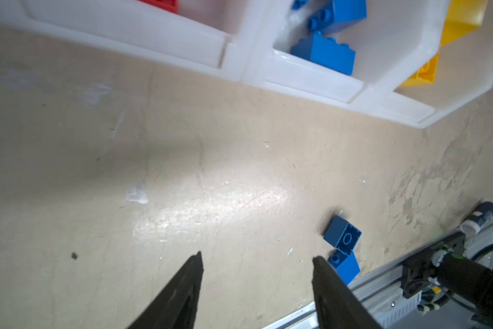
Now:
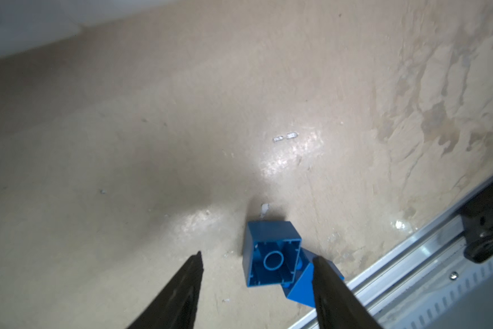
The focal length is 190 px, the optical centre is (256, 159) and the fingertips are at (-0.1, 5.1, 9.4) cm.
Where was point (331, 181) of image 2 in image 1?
[368, 213]
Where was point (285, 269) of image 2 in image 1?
[347, 247]
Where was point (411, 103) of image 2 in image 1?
[403, 192]
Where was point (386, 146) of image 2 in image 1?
[390, 207]
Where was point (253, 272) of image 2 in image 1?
[340, 241]
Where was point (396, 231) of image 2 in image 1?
[379, 258]
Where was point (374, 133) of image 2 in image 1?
[388, 198]
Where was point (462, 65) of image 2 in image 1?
[421, 185]
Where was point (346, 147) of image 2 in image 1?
[378, 199]
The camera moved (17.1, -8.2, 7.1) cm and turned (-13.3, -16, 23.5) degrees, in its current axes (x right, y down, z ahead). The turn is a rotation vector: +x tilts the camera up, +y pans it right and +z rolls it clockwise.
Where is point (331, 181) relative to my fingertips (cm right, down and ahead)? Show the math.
Match in image 1: (368, 213)
Lens distortion: small
With the camera's turn undone = (368, 213) rotated by (13.3, 16, -23.5) degrees = (460, 103)
Shift in x = 460 - 331 = 129 px
Pixels from centre = 460 - 256 = 204 px
Depth = (focal length * move right - pixels from centre * move ahead) / shift = (190 * 17.1 - 204 * 7.1) / 129 = (3249 - 1448.4) / 129 = 1800.6 / 129 = 14.0 cm
Right of the camera = (x - centre x) * depth / focal length = (331 - 256) * 14.0 / 190 = 5.5 cm
Down from the camera = (y - centre y) * depth / focal length = (181 - 159) * 14.0 / 190 = 1.6 cm
Offset = (right, down, depth) - fingertips = (5.5, 1.6, 14.0) - (-0.1, 5.1, 9.4) = (5.6, -3.5, 4.6) cm
Between the fingers? no
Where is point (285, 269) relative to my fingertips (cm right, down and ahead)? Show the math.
Match in image 1: (347, 247)
Lens distortion: small
With the camera's turn undone = (347, 247) rotated by (13.3, 16, -23.5) degrees = (440, 151)
Shift in x = 440 - 285 = 155 px
Pixels from centre = 440 - 256 = 184 px
Depth = (focal length * move right - pixels from centre * move ahead) / shift = (190 * 17.1 - 184 * 7.1) / 155 = (3249 - 1306.4) / 155 = 1942.6 / 155 = 12.5 cm
Right of the camera ~ 1.9 cm
Down from the camera ~ 6.8 cm
Offset = (right, down, depth) - fingertips = (1.9, 6.8, 12.5) - (-0.1, 5.1, 9.4) = (2.0, 1.7, 3.1) cm
Between the fingers? no
